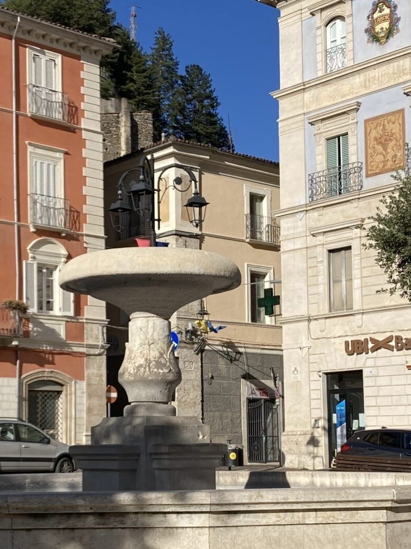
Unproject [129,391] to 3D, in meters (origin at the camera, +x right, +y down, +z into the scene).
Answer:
(-0.76, 1.16, 9.63)

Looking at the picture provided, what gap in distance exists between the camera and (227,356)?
38951 millimetres

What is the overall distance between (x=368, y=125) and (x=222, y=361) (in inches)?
480

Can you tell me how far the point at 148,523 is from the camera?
19.4 ft

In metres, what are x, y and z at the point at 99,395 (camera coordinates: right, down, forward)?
(-3.88, 4.42, 35.35)

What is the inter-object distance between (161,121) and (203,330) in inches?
1026

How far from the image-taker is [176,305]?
970 cm

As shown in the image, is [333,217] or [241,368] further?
[241,368]

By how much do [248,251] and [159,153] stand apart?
572 cm

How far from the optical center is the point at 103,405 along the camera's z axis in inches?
1396

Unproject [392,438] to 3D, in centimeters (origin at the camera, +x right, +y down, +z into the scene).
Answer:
(432, 379, 2259)

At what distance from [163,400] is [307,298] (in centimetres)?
2243

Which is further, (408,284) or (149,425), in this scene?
(408,284)

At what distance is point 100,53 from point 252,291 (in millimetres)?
11370

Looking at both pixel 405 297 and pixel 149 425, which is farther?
pixel 405 297

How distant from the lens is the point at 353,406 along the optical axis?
30259 millimetres

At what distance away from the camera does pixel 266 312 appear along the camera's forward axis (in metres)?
35.1

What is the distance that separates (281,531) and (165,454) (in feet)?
9.04

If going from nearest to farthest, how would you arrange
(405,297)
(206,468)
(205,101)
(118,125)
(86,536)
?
(86,536), (206,468), (405,297), (118,125), (205,101)

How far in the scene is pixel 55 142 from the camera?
118 feet

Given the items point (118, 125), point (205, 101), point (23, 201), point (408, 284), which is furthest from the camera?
point (205, 101)

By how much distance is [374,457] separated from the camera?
22.4m

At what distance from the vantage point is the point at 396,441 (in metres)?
22.5
